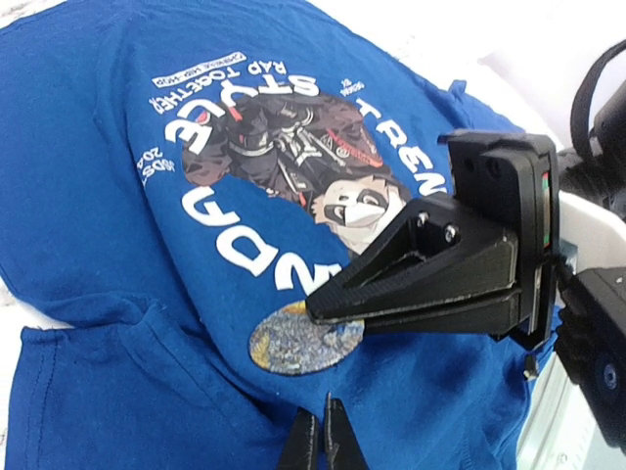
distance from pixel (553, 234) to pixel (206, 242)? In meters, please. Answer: 0.15
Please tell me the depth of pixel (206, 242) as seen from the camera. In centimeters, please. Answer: 16
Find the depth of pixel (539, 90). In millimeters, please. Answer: 541
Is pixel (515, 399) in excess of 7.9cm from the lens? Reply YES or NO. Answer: YES
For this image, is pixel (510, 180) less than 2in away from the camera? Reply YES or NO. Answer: NO
